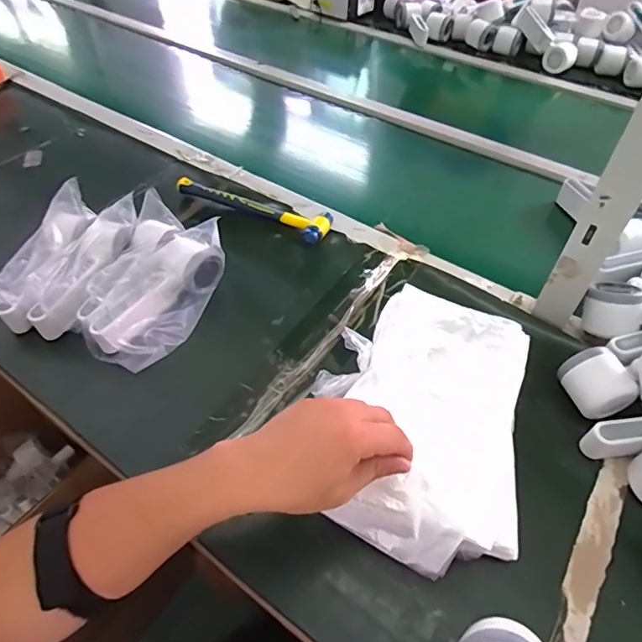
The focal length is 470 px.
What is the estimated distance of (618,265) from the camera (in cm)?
58.3

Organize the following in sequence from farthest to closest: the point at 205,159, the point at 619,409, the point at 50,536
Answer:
the point at 205,159
the point at 619,409
the point at 50,536

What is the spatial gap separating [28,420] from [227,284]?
620mm

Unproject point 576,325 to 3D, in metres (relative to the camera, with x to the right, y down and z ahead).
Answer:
(0.307, 0.005, 0.557)

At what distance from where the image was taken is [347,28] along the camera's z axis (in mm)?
1198

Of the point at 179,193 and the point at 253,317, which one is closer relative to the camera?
the point at 253,317

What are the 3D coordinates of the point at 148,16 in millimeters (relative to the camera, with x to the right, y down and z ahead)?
(-829, -1470, 2235)

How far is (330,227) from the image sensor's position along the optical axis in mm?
666

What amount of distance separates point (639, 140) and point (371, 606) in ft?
1.436

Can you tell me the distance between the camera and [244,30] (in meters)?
1.634

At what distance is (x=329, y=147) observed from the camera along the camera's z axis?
7.693 feet

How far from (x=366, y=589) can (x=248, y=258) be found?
16.09 inches

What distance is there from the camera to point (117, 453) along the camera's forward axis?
1.536 feet

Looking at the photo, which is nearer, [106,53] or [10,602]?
[10,602]

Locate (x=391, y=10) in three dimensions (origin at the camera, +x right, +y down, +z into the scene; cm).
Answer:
(18.6, -82.2, 120.6)

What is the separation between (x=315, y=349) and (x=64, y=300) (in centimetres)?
28.3

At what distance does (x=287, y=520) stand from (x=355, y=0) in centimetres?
125.8

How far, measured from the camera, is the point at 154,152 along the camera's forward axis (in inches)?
31.72

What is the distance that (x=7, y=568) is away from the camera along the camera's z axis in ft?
1.124

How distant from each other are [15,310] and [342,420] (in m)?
0.412

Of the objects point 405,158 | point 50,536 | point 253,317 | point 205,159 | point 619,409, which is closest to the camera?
point 50,536

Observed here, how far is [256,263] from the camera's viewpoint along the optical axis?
0.630 metres

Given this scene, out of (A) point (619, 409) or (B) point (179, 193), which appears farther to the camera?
(B) point (179, 193)
